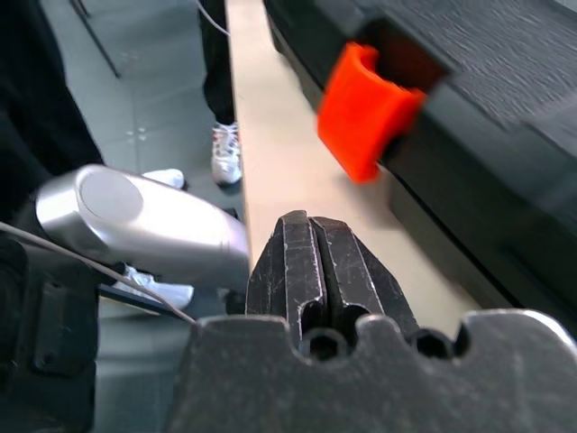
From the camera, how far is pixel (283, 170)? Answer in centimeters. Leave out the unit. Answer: 16.2
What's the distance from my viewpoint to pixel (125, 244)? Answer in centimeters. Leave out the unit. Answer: 31.6
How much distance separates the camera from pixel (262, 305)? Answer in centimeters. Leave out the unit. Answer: 6.5
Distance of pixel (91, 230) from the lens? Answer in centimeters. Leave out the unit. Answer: 29.8
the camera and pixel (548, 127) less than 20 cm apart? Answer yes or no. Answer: Yes.
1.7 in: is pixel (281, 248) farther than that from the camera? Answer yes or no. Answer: Yes.
